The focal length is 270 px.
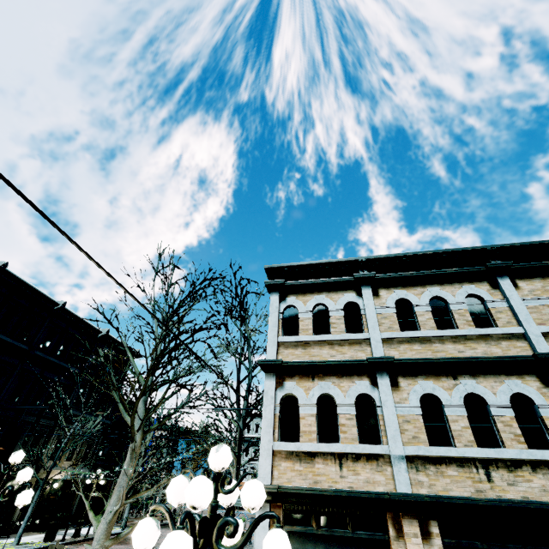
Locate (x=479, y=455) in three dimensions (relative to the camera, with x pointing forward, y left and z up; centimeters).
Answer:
(589, -441, -390)

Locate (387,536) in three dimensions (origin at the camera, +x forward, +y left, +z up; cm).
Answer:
(558, -229, -533)

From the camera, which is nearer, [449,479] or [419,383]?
[449,479]

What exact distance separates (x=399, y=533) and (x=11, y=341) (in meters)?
24.5

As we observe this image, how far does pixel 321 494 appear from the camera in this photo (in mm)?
5941

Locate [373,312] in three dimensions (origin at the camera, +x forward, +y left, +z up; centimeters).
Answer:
(829, -299, -115)

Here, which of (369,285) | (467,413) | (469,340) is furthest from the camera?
(369,285)

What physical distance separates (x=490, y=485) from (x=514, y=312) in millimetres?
4388

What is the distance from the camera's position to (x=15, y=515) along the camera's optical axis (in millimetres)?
18219

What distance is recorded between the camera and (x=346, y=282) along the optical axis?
30.3 feet

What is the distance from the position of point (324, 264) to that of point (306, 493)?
637 centimetres

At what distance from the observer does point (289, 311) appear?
364 inches

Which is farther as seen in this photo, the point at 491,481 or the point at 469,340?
the point at 469,340

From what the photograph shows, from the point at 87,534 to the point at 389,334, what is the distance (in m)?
24.9

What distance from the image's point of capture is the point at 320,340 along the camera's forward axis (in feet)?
26.8

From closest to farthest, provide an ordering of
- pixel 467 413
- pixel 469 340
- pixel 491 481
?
pixel 491 481 → pixel 467 413 → pixel 469 340

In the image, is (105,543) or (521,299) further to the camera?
(521,299)

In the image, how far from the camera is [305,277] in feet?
32.0

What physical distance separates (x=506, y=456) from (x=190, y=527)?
22.5ft

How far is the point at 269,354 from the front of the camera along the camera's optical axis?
8.12 metres

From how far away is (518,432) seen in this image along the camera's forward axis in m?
6.07

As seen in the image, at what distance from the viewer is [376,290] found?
891 cm

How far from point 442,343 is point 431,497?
3559 millimetres
